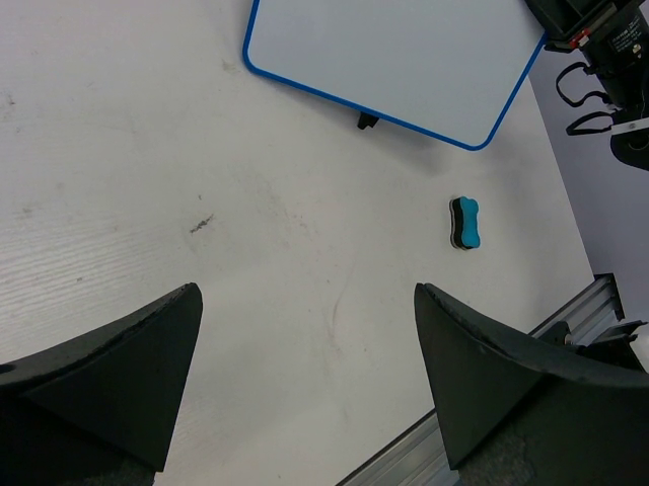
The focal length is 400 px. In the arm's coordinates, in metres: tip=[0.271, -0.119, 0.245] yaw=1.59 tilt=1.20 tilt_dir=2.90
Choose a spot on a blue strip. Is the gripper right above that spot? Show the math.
Blue strip: pixel (250, 66)
Going straight down, the gripper lands at: (171, 320)
Error right in the picture ≈ 0.052 m
Error up in the picture ≈ 0.267 m
Picture right, in the arm's axes = (cos(yaw), sin(yaw)) = (cos(1.59), sin(1.59)) = (-0.019, 1.000)
Picture up, in the arm's axes = (-sin(yaw), cos(yaw)) = (-1.000, -0.019)
Move = error right * picture right + error up * picture up = 0.052 * (-0.019, 1.000) + 0.267 * (-1.000, -0.019) = (-0.268, 0.047) m
Target = tip + move = (0.271, -0.119) + (-0.268, 0.047) = (0.003, -0.072) m
Distance to move = sqrt((-0.268)^2 + 0.047^2) = 0.272 m
Lined up (within 0.02 m)? 0.272 >= 0.02, so no
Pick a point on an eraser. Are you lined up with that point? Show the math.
Eraser: pixel (464, 237)
Going straight down, the gripper lands at: (171, 320)
Error right in the picture ≈ 0.370 m
Error up in the picture ≈ 0.126 m
Picture right, in the arm's axes = (cos(yaw), sin(yaw)) = (cos(1.59), sin(1.59)) = (-0.019, 1.000)
Picture up, in the arm's axes = (-sin(yaw), cos(yaw)) = (-1.000, -0.019)
Move = error right * picture right + error up * picture up = 0.370 * (-0.019, 1.000) + 0.126 * (-1.000, -0.019) = (-0.133, 0.368) m
Target = tip + move = (0.271, -0.119) + (-0.133, 0.368) = (0.138, 0.249) m
Distance to move = sqrt((-0.133)^2 + 0.368^2) = 0.391 m
Lined up (within 0.02 m)? 0.391 >= 0.02, so no
